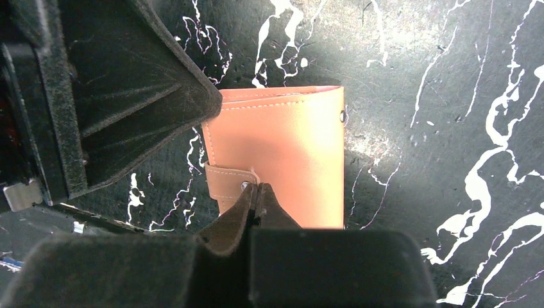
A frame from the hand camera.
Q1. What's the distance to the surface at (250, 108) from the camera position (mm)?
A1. 147mm

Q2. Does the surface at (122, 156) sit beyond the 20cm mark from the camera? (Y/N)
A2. N

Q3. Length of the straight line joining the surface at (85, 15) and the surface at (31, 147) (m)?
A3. 0.04m

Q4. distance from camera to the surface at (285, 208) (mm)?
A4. 163mm

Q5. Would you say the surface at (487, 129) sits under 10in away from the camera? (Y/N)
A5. Y

